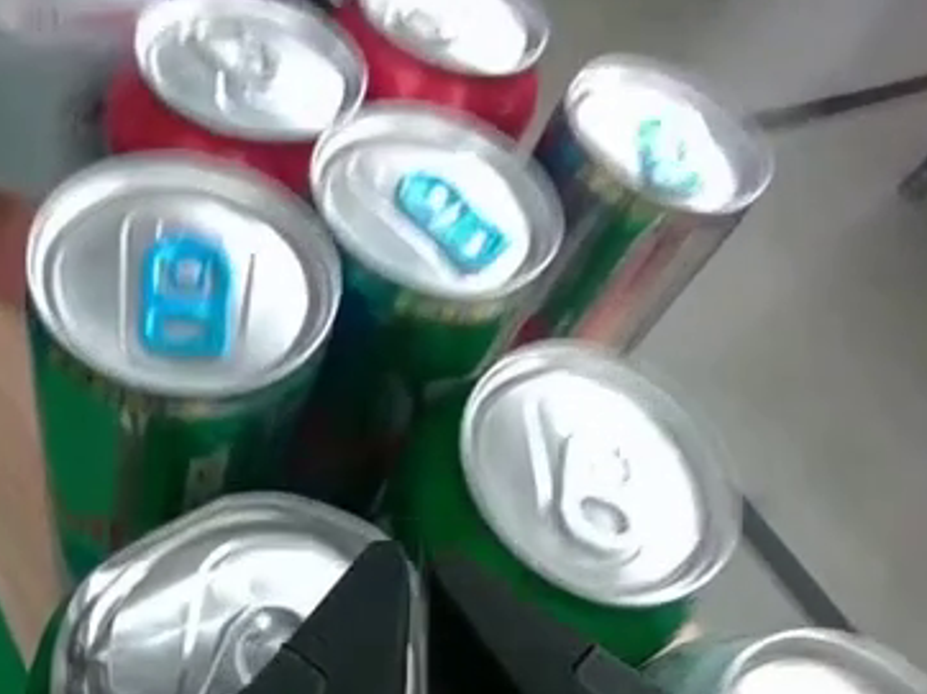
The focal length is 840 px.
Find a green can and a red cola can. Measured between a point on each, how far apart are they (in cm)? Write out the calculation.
Green can: pixel (185, 272), depth: about 13.9 cm
Red cola can: pixel (241, 80), depth: about 18.7 cm
Gap in the image plane: about 5.3 cm
Depth gap = 18.7 - 13.9 = 4.8 cm
Distance = sqrt(gap in the image plane^2 + depth gap^2) = sqrt(5.3^2 + 4.8^2) = 7.2 cm
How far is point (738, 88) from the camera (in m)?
2.463
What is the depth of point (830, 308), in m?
2.006
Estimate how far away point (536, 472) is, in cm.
14.8
